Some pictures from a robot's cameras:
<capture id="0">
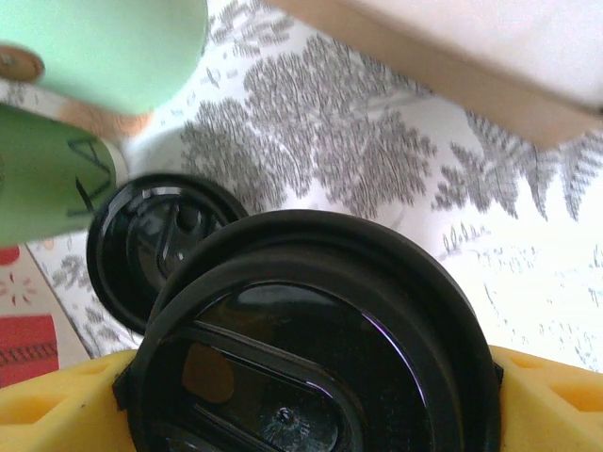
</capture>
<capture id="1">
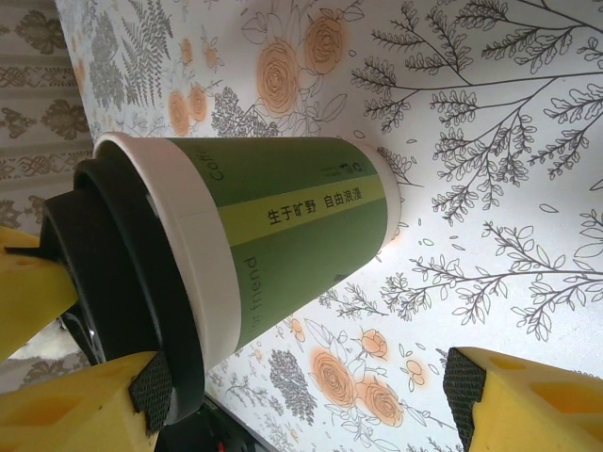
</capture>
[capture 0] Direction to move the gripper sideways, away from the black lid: right.
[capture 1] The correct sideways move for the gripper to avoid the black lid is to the right.
